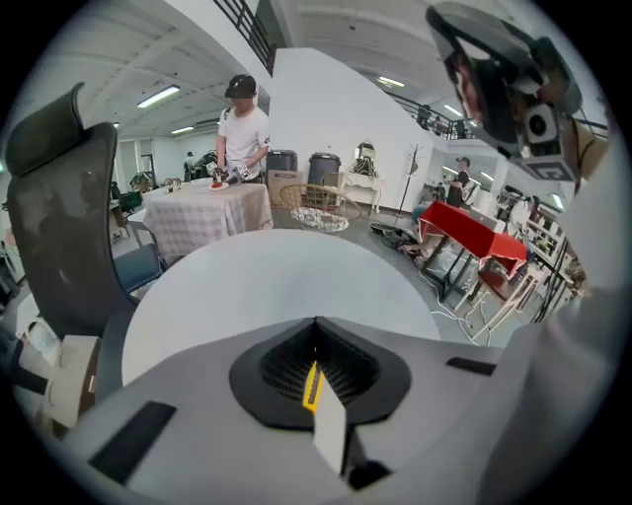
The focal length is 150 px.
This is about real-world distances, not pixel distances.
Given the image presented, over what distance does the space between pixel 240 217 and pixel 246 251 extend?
0.568 metres

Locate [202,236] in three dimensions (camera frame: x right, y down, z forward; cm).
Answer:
(-59.6, -6.3, 68.7)

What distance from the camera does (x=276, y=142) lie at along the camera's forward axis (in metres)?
2.672

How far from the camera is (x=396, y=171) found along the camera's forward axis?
113.85 inches

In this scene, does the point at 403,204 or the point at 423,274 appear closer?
the point at 423,274

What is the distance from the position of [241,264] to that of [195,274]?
0.094 meters

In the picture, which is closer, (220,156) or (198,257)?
(198,257)

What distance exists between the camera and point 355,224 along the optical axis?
2.329 metres

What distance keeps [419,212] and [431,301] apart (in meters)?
0.904

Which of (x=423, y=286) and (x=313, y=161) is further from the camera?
(x=313, y=161)

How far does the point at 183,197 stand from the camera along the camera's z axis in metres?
0.683

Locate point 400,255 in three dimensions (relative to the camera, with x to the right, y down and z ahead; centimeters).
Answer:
(103.6, 9.5, 163.9)

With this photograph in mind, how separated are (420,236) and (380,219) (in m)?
1.525

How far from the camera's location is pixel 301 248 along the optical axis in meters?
0.338

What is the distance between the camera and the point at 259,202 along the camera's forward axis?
100.2cm

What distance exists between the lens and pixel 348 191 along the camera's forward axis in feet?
9.769

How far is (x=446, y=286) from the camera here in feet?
3.667
